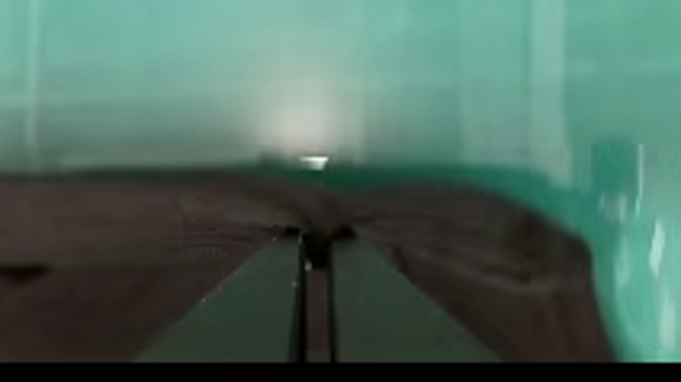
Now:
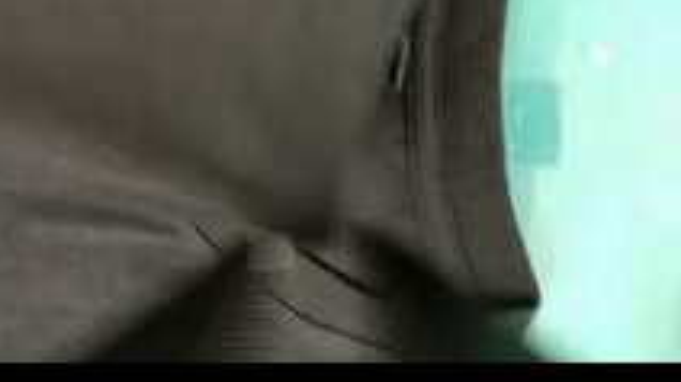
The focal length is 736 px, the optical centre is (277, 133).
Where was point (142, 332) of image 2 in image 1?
on the gripper
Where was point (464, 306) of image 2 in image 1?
on the gripper
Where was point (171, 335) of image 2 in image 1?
on the gripper
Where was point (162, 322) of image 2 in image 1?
on the gripper
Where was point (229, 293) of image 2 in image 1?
on the gripper
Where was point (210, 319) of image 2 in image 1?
on the gripper
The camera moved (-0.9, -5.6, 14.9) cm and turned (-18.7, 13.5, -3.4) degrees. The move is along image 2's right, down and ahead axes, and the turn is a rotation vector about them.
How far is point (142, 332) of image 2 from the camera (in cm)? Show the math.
Same point in image 1: it moves with the camera, so can't triangulate
Depth ≈ 11.4 cm
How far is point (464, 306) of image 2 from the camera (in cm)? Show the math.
Same point in image 1: it moves with the camera, so can't triangulate
Depth ≈ 11.7 cm
